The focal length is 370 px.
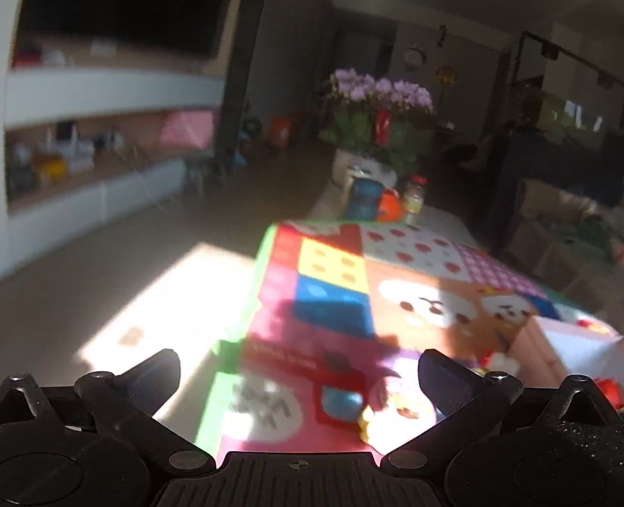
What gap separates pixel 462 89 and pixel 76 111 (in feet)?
17.710

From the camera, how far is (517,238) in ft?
6.275

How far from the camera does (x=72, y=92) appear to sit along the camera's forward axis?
116.3 cm

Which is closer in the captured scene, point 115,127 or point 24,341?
point 24,341

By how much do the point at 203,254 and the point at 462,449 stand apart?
1631 mm

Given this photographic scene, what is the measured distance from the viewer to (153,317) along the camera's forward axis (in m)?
1.147

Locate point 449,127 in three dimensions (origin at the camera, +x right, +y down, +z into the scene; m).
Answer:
(1.601, -1.455, 3.957)

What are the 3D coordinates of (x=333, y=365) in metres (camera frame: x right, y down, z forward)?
(0.021, 0.109, 0.353)

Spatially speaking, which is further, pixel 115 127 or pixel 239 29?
pixel 239 29

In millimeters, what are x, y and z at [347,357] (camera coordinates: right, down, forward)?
(36, 105, 369)

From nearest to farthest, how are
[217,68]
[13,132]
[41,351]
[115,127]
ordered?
[41,351]
[13,132]
[115,127]
[217,68]

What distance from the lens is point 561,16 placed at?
251.7 cm

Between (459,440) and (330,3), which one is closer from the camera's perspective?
(459,440)

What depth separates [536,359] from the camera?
1.143ft

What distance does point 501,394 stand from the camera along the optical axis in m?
0.083

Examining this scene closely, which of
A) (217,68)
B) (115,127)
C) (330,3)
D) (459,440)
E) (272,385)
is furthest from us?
(330,3)

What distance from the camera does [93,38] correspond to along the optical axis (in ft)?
4.013

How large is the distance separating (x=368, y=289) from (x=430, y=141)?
3.647m

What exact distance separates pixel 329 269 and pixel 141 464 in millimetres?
479

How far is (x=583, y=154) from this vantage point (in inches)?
77.77

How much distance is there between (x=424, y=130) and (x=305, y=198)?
1.806 metres

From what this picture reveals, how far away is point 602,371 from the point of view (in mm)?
374

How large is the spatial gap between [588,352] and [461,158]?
4045 millimetres
